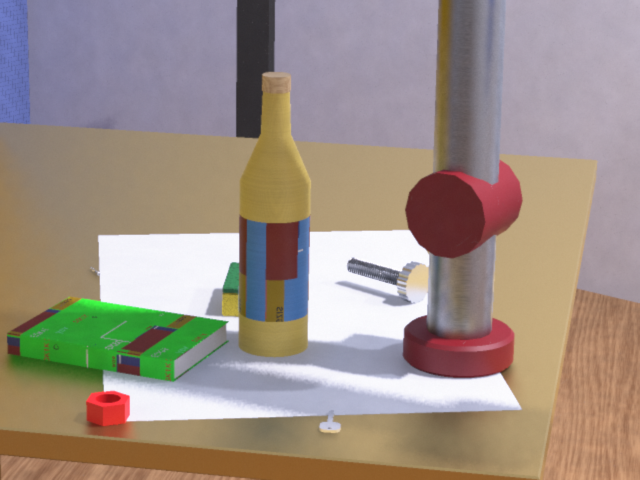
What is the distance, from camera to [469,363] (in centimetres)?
194.5

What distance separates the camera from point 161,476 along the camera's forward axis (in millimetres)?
3701

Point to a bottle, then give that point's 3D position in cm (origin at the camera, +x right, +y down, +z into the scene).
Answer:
[274,234], at (-4.8, -0.6, 196.3)

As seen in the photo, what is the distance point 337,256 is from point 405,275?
20.8 cm

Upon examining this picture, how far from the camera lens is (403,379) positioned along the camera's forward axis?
1.95 m

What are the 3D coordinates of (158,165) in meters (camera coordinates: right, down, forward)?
(-0.241, -0.111, 2.781)

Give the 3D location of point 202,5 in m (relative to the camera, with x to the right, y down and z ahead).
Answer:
(-0.346, -0.690, 5.485)

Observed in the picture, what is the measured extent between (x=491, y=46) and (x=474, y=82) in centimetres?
4.0

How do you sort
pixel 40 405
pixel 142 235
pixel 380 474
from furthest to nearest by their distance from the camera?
pixel 142 235, pixel 40 405, pixel 380 474

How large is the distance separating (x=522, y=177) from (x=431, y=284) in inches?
32.24

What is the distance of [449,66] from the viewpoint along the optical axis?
1889mm

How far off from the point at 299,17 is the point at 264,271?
3.36m

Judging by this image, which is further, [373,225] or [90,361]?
[373,225]

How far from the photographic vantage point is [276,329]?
1.99 m

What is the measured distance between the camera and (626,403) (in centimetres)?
412.6

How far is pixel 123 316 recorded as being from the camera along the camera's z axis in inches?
80.64

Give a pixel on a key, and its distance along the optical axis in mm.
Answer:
(330, 424), 1817 mm

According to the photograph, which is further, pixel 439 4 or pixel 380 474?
pixel 439 4

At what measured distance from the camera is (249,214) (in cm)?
196.7
